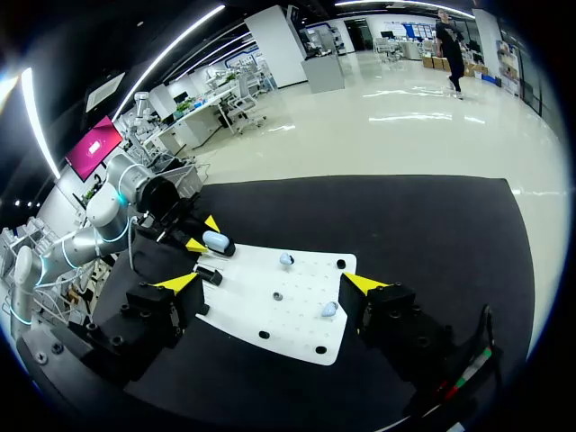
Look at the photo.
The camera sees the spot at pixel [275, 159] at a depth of 2095 mm.
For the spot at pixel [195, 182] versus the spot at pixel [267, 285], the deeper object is the spot at pixel [195, 182].
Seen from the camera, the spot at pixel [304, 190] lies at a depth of 393 mm.
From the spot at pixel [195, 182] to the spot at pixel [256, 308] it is 441 mm.
